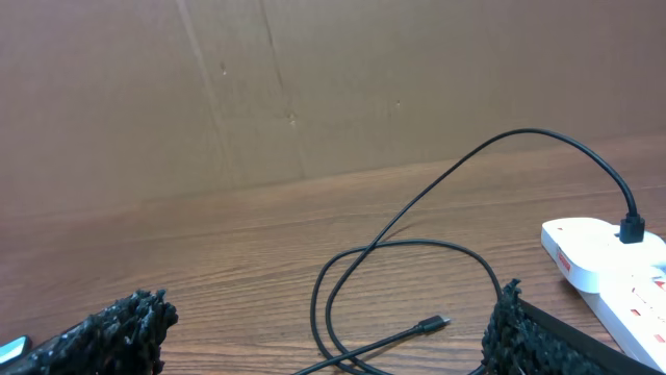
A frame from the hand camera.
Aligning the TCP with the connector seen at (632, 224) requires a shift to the right.
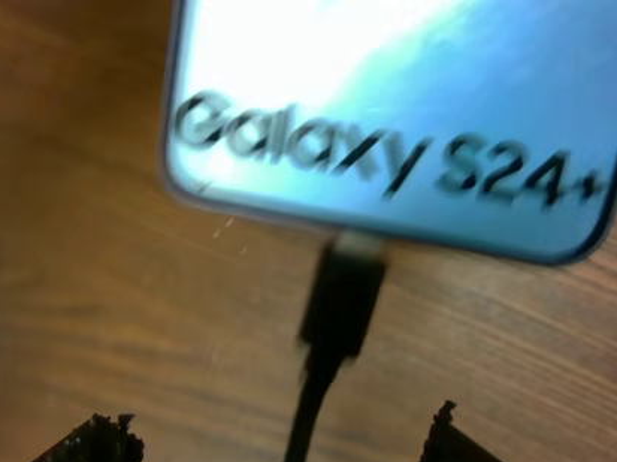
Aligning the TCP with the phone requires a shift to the right.
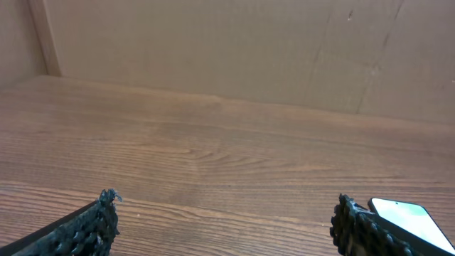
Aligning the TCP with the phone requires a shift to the right.
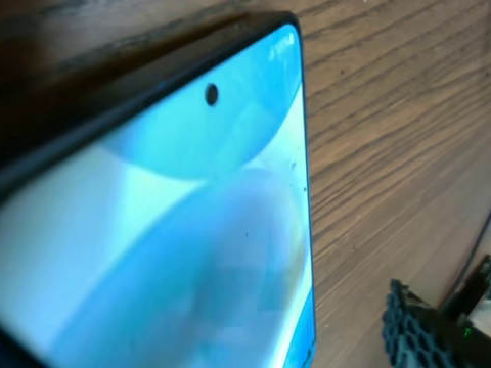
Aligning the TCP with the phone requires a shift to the left.
